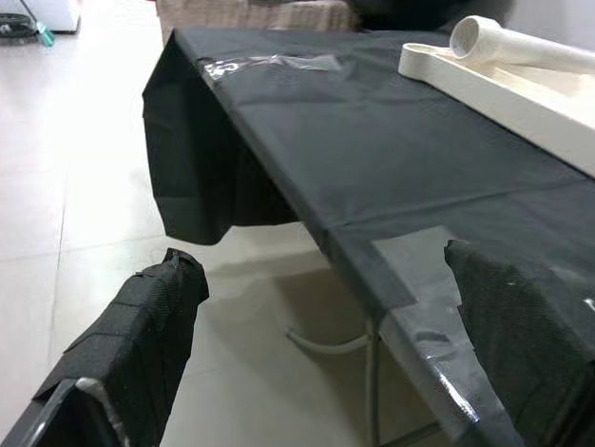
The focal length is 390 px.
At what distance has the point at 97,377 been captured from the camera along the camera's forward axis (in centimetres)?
5.8

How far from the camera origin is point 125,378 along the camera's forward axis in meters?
0.06

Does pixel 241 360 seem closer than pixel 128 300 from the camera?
No

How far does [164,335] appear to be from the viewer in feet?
0.25

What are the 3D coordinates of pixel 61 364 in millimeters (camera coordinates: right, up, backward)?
(-38, -22, -61)

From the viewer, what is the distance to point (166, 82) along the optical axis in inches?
24.19

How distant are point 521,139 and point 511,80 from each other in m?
0.10

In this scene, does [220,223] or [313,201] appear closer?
[313,201]

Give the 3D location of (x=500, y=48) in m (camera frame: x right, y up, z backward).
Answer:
(0.223, 0.192, -0.419)

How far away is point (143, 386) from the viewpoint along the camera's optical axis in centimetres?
6.9

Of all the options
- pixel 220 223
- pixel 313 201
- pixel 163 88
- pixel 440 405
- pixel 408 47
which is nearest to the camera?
pixel 440 405

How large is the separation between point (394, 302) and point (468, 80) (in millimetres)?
339

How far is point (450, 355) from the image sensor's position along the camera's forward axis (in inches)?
6.45

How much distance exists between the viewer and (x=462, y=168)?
0.986 ft

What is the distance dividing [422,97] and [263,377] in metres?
0.65

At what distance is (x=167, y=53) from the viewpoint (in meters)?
0.59

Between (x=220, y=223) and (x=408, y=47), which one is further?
(x=220, y=223)

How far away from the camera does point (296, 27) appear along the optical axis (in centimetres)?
105.8

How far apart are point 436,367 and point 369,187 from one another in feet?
0.45

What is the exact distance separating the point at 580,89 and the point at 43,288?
1.17 metres

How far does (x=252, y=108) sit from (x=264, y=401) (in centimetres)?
64.2

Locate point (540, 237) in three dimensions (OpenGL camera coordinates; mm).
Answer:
(151, -9, -237)

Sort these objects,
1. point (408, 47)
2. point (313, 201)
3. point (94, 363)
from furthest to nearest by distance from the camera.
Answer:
point (408, 47), point (313, 201), point (94, 363)
